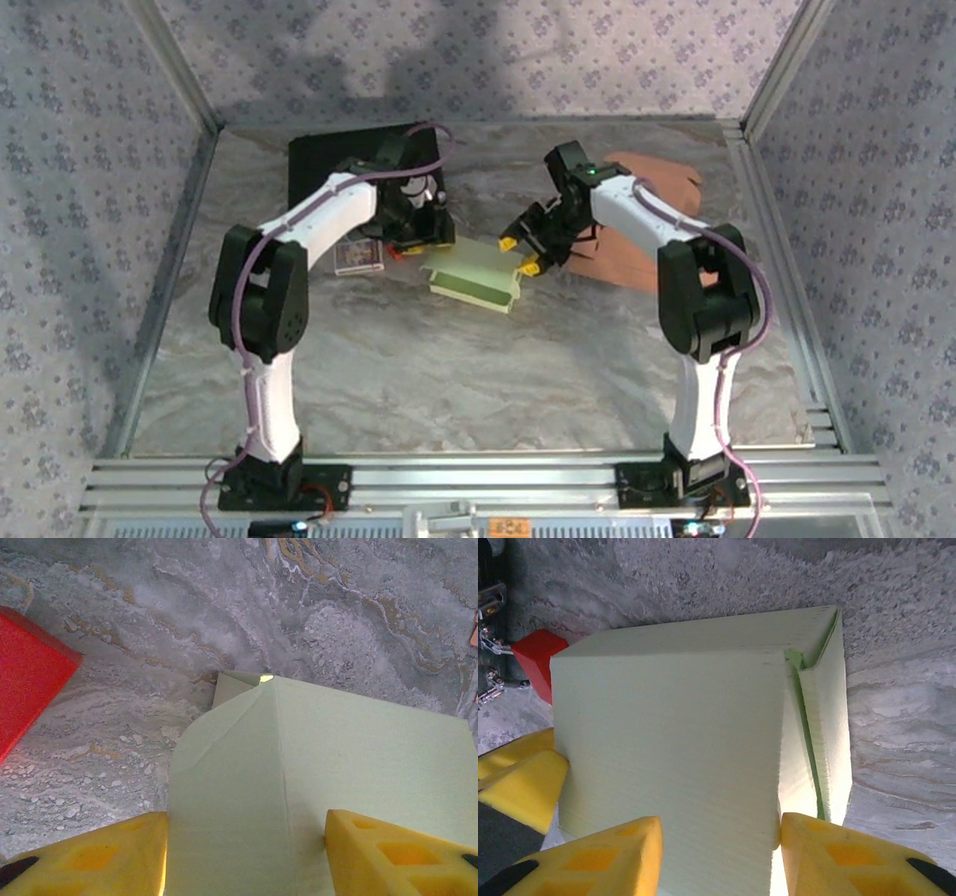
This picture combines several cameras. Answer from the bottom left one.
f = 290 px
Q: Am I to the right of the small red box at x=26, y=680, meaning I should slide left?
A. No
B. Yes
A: B
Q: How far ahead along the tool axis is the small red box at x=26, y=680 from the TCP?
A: 0.016 meters
